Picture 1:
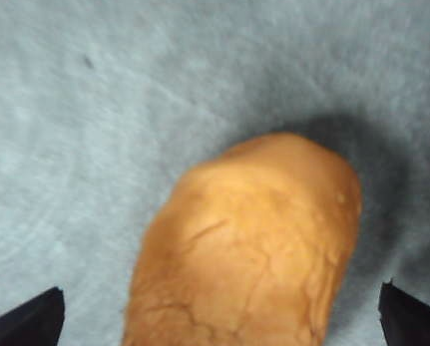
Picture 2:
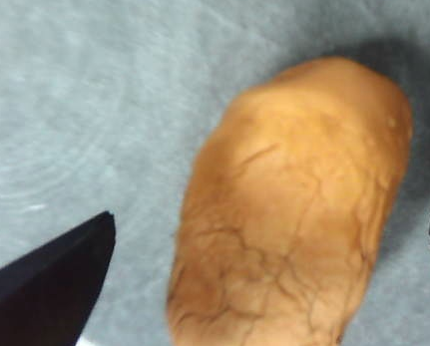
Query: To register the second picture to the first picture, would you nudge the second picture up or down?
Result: down
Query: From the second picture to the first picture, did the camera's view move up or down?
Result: up
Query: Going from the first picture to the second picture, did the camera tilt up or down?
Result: down
